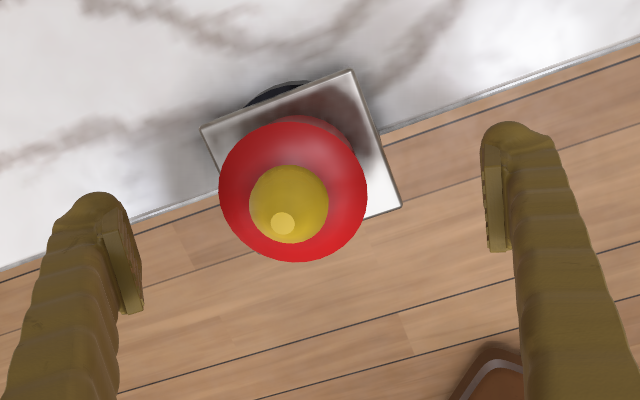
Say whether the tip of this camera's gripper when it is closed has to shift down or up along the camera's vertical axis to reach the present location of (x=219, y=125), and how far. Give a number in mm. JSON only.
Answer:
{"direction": "up", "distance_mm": 32}

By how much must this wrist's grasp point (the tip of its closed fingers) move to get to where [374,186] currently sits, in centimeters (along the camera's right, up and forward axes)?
(2.9, 0.7, 0.7)

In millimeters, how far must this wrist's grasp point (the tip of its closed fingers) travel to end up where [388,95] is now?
58

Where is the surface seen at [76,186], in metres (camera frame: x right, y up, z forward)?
(-0.115, 0.006, 0.267)

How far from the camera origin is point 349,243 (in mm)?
1272

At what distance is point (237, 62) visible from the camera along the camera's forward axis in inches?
9.46

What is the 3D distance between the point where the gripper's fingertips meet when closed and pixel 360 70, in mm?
60

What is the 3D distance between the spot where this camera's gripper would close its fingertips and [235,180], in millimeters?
39

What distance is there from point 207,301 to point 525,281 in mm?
1292

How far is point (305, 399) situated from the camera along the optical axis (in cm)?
144.1

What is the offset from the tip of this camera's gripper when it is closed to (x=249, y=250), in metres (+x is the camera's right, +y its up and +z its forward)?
(-0.156, -0.114, 1.065)

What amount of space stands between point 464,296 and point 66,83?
46.10 inches

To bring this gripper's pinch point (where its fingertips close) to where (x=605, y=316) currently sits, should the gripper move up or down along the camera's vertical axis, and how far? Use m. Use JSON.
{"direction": "down", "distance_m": 0.020}

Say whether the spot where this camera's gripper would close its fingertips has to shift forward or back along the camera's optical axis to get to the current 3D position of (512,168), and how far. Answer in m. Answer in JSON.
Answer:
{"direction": "back", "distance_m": 0.040}

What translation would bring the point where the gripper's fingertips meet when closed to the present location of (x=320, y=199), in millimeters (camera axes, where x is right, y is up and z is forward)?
(6, 1, -38)

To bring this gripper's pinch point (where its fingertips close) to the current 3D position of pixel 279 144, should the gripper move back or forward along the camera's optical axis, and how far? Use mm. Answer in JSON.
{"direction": "back", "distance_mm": 35}

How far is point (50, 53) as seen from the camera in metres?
0.24

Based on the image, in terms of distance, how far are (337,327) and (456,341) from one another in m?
0.28

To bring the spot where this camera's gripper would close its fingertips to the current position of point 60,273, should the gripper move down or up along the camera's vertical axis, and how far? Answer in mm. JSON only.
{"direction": "down", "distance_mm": 21}

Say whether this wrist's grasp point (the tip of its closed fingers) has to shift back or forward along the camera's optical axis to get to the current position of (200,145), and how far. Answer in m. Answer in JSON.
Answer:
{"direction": "forward", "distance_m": 0.021}
